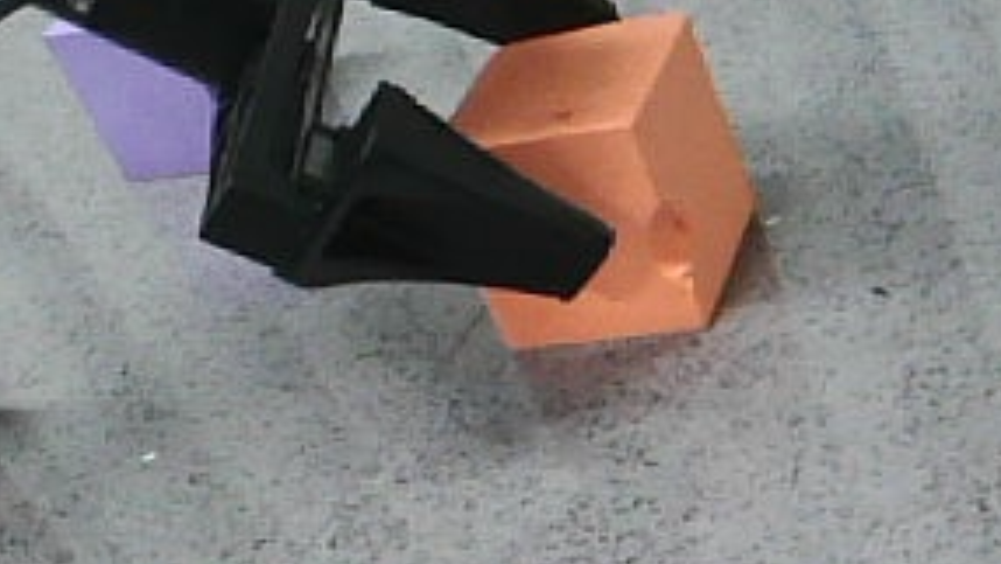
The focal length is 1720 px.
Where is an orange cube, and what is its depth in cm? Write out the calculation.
Location: (610, 117)
Edges: (582, 31), (636, 335)
Size in the image = √((636 - 582)² + (335 - 31)²) = 309 px
True size ≈ 8.0 cm
Depth = focal length · true size / size in the image = 1720 · 8.0 / 309 = 44.5 cm
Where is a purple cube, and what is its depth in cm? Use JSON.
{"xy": [152, 110], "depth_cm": 61.9}
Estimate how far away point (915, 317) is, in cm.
42.8
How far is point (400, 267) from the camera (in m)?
0.411
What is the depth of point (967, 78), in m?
0.514
